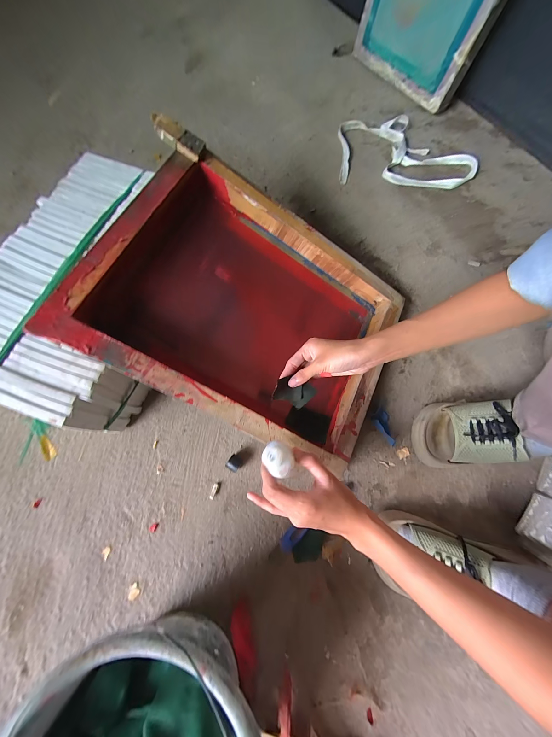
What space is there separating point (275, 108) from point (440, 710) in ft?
4.356

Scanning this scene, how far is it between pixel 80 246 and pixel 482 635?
65.5 centimetres

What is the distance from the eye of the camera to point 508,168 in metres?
0.648

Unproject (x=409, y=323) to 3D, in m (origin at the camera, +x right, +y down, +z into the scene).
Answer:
(0.163, -0.055, 0.313)

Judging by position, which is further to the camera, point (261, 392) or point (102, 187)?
point (102, 187)

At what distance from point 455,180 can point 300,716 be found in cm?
103.7

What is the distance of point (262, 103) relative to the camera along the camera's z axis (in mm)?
783

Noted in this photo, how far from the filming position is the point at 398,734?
33.4 centimetres

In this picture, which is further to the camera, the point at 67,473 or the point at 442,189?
the point at 442,189

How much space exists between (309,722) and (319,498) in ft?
1.048

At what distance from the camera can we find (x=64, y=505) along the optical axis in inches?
16.20

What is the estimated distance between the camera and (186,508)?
0.410m

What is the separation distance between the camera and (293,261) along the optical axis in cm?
47.3

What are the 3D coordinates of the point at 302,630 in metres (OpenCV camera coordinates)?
(0.038, 0.376, 0.369)

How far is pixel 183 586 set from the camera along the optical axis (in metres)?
0.378

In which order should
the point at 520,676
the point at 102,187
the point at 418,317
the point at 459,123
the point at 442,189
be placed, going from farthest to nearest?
1. the point at 459,123
2. the point at 442,189
3. the point at 102,187
4. the point at 418,317
5. the point at 520,676

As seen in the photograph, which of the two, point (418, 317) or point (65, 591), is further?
point (65, 591)

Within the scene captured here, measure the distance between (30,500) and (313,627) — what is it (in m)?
0.479

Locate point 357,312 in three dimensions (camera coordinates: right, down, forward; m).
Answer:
(0.157, -0.107, 0.496)

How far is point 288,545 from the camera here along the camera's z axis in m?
0.394

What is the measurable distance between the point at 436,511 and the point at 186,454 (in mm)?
420

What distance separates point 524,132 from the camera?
2.137 feet

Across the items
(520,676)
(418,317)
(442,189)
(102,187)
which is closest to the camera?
(520,676)
